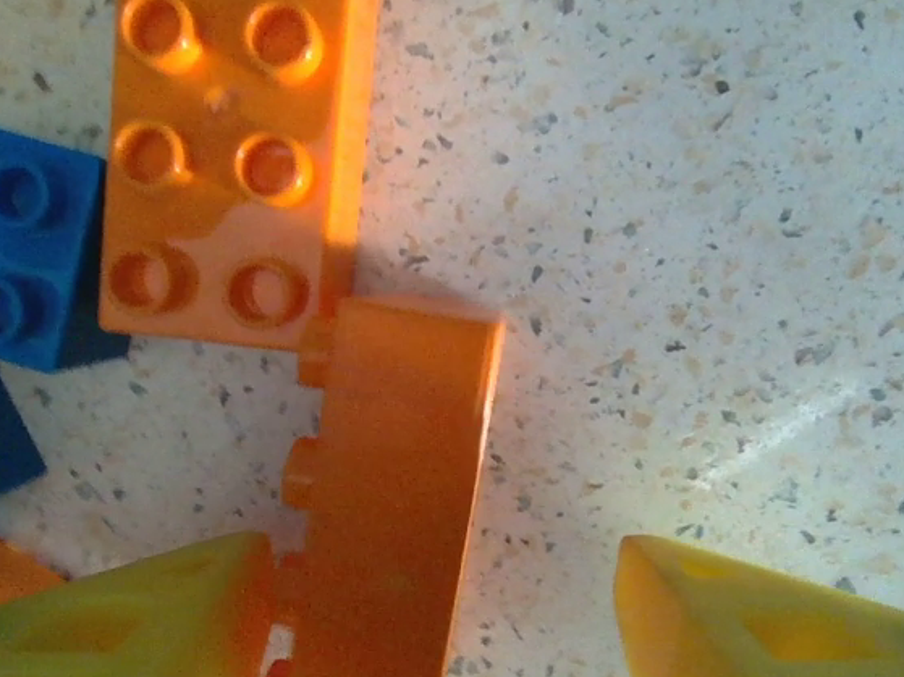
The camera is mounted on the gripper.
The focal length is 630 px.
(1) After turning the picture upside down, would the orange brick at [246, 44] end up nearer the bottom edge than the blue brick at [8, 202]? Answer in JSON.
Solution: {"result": "yes"}
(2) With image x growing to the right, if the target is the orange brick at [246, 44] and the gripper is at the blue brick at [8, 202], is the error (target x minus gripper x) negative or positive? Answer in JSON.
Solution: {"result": "positive"}
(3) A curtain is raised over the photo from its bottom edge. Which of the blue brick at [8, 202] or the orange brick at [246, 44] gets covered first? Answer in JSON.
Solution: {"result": "the blue brick"}
